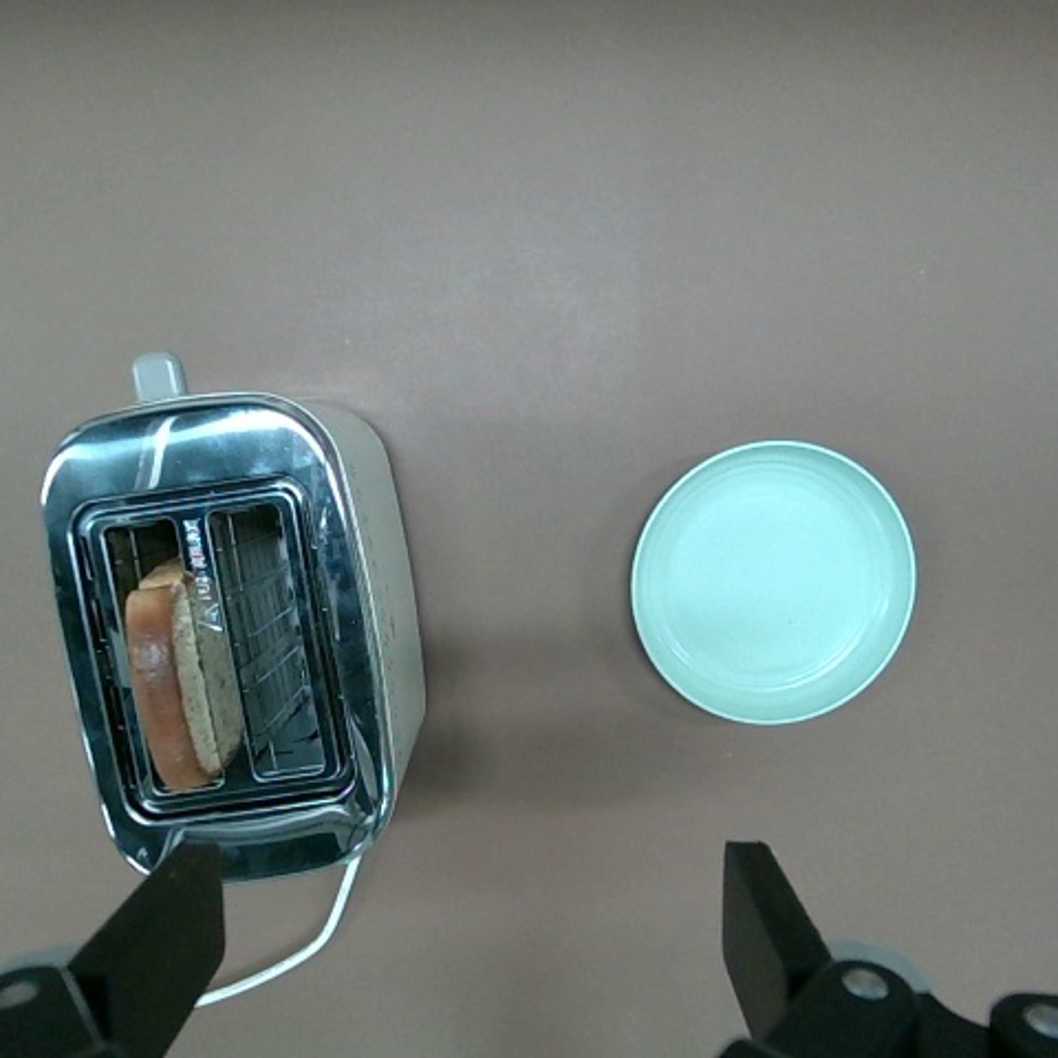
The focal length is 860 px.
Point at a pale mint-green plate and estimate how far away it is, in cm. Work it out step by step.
Position in the image: (774, 560)
Edges: (671, 684), (875, 480)
Size in the image = √((875 - 671)² + (684 - 480)²) = 288 px
Physical size ≈ 19.8 cm
Distance from the camera = focal length × physical size / size in the image = 860 × 19.8 / 288 = 59.1 cm
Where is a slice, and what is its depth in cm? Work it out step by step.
Position in the image: (181, 662)
Edges: (161, 567), (204, 785)
Size in the image = √((204 - 161)² + (785 - 567)²) = 222 px
Physical size ≈ 10.6 cm
Distance from the camera = focal length × physical size / size in the image = 860 × 10.6 / 222 = 41.1 cm
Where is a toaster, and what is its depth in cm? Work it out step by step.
Position in the image: (265, 490)
Edges: (205, 394), (274, 874)
Size in the image = √((274 - 205)² + (874 - 394)²) = 485 px
Physical size ≈ 24.5 cm
Distance from the camera = focal length × physical size / size in the image = 860 × 24.5 / 485 = 43.4 cm
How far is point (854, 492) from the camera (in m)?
0.589
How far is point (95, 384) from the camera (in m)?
0.584
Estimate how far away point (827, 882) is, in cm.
63.5
